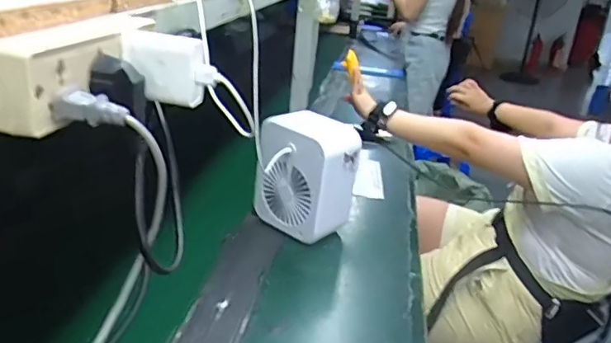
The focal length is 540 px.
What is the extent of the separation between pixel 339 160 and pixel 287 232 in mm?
172

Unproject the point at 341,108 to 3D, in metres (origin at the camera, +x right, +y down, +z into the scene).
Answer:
(0.132, -0.233, 1.977)

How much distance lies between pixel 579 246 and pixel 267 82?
0.89 metres

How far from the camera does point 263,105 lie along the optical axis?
1.52 m

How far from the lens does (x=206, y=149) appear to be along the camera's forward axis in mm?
1081

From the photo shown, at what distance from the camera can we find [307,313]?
0.82 m

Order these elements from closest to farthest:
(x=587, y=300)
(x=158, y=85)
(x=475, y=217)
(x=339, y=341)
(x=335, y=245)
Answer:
(x=158, y=85) → (x=339, y=341) → (x=335, y=245) → (x=587, y=300) → (x=475, y=217)

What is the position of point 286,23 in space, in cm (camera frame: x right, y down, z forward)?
(-5.1, -40.7, 147.4)

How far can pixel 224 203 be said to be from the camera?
1.09m

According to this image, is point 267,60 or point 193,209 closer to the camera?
point 193,209

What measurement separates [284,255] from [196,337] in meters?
0.27

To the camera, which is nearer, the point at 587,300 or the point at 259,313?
the point at 259,313

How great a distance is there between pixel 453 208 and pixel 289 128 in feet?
2.14

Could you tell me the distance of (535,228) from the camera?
115.6cm

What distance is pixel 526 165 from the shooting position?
1091 mm

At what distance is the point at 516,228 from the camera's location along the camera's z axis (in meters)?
1.20

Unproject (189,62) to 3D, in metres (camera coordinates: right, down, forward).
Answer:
(-0.086, -0.081, 0.398)

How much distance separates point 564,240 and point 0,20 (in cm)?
110.5

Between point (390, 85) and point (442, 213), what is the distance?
1.37 metres

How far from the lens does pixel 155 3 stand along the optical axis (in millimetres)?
534

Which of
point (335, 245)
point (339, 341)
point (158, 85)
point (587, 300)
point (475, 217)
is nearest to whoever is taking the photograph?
point (158, 85)

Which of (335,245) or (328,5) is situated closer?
(335,245)

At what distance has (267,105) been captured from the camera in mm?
1533
